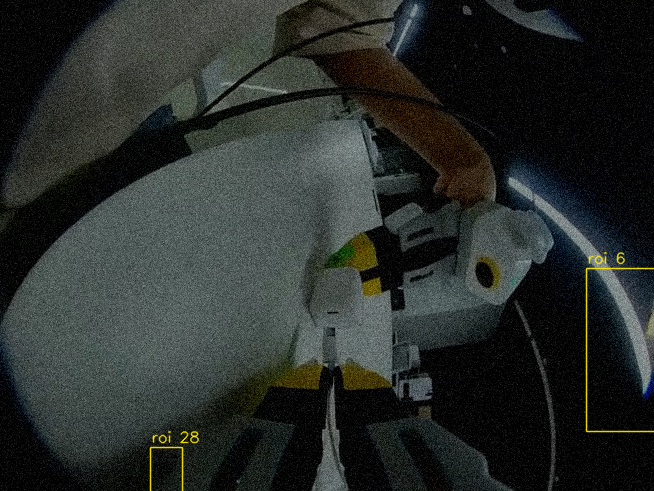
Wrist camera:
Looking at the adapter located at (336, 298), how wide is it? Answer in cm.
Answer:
3.7
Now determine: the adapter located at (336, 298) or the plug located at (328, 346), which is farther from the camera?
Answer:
adapter
